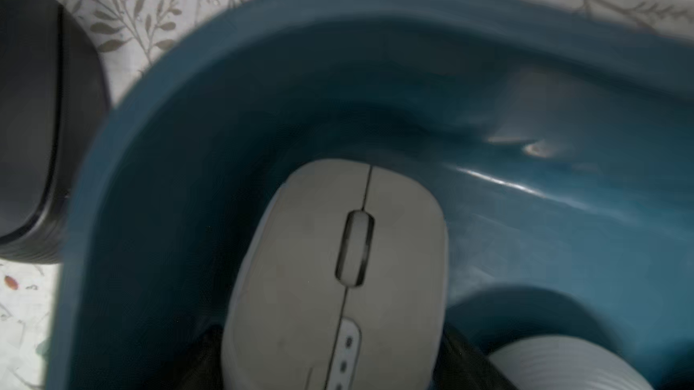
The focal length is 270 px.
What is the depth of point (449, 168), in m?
0.10
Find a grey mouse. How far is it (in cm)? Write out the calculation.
Location: (338, 277)
Opposite edges: (235, 284), (444, 312)
Size in pixels = √((444 - 235)² + (312 - 284)²) = 211 px
Actual size ≈ 5.8 cm
Distance from the camera = focal length · actual size / size in pixels = 270 · 5.8 / 211 = 7.4 cm
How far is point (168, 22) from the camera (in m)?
0.10
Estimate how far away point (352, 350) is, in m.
0.07
